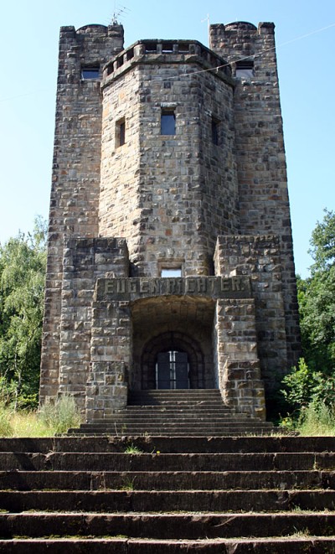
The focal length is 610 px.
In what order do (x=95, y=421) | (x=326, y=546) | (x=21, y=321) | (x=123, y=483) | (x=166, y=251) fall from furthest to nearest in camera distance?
(x=21, y=321) → (x=166, y=251) → (x=95, y=421) → (x=123, y=483) → (x=326, y=546)

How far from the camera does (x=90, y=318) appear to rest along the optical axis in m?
14.1

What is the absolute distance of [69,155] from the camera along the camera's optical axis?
17.3 meters

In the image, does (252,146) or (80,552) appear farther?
(252,146)

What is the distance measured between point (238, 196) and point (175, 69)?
3.79m

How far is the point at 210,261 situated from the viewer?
14.9 metres

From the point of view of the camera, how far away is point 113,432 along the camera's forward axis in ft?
34.5

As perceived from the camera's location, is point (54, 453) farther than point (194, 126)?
No

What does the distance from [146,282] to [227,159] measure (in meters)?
5.09

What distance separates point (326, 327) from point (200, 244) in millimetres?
7659

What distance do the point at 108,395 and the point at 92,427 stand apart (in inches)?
57.4

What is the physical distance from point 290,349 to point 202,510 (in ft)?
29.7

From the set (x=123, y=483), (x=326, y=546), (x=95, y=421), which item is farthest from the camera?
(x=95, y=421)

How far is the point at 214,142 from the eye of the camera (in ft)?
54.0

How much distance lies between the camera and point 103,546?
5910 mm

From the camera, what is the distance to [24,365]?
2070 cm

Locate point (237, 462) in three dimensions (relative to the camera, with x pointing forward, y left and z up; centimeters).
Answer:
(764, -88, -232)

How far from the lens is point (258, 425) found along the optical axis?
35.7ft

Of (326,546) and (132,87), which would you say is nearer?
(326,546)

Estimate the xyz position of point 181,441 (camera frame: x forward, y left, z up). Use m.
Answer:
(8.23, -0.19, -2.22)

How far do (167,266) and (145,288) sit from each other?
1954 mm

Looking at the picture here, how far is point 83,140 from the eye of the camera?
57.3ft

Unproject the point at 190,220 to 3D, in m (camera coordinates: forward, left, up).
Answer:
(15.05, -0.57, 1.41)
